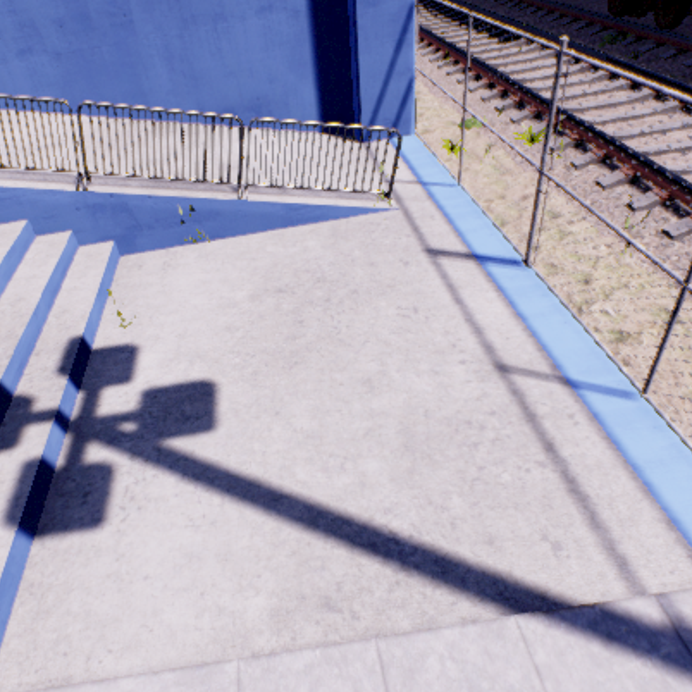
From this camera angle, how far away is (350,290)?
6.48 metres

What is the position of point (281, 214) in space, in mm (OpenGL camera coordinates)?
(-933, 1790, -7846)

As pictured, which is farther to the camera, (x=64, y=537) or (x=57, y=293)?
(x=57, y=293)

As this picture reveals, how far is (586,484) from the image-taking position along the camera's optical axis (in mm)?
4059

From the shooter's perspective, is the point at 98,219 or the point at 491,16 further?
the point at 491,16

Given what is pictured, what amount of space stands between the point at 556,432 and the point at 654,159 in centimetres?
585

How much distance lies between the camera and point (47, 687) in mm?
2915

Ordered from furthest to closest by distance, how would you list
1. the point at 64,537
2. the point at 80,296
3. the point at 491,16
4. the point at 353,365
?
the point at 491,16 → the point at 80,296 → the point at 353,365 → the point at 64,537

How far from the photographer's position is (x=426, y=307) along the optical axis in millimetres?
6073

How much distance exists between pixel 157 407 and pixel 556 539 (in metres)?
3.54

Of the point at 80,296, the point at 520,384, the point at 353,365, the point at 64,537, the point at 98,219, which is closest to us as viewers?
the point at 64,537

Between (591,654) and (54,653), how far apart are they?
3224mm

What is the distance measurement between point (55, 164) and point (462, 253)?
17.4 ft

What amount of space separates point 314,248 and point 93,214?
301 centimetres

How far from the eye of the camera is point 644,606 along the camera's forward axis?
10.5ft

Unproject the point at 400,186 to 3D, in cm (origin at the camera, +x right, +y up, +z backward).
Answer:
(77, 235, -877)

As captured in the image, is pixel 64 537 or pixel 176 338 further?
pixel 176 338

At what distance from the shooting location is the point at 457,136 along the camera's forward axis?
10.4 meters

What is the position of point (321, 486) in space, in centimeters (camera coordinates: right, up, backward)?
(-20, -110, -417)

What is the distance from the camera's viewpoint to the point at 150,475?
14.3 feet

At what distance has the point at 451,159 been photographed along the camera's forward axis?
31.5 feet

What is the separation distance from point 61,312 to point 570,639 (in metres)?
5.87

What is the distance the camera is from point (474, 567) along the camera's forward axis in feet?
11.7
